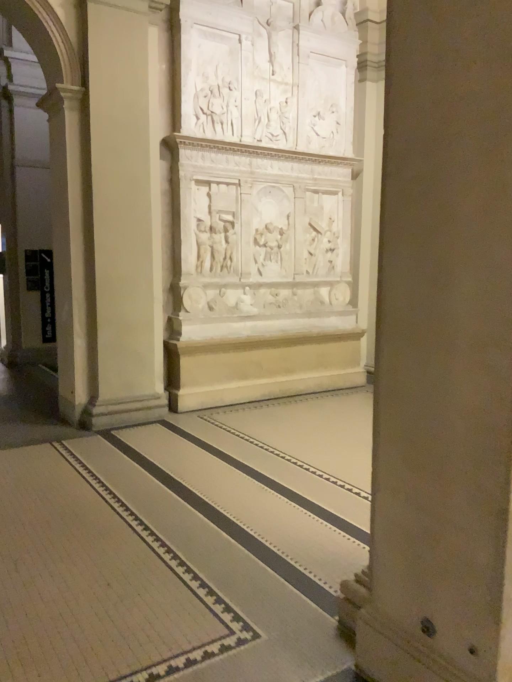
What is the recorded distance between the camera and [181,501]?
12.3 feet

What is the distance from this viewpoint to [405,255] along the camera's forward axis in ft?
6.48

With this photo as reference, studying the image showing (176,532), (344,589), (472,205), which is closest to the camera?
(472,205)

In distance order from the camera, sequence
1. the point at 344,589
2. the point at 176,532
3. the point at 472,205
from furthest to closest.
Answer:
the point at 176,532
the point at 344,589
the point at 472,205

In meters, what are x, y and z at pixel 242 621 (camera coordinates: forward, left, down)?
(2.51, 0.05, 1.27)

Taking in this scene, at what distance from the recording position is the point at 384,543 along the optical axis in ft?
6.98

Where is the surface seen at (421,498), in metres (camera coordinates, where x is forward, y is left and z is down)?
(1.97, -0.57, 0.57)

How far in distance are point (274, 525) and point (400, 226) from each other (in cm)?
213

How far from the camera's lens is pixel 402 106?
1.94 meters

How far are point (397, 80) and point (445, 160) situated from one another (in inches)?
14.7

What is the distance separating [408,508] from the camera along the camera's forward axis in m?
2.02

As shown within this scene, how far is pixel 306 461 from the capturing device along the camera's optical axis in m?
4.56

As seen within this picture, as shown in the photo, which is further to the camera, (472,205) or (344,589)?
(344,589)

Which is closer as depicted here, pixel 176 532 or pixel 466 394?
pixel 466 394

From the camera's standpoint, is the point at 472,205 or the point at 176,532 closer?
the point at 472,205

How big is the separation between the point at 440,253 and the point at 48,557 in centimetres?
253

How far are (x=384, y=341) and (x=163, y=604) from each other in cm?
161

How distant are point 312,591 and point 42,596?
4.17ft

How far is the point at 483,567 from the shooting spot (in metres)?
1.78

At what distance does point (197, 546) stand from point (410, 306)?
1.95 metres

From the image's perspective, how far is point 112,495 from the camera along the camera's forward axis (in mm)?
3822

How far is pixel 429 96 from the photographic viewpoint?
1.84 metres

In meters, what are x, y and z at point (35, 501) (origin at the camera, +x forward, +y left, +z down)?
(3.74, 1.44, 1.10)
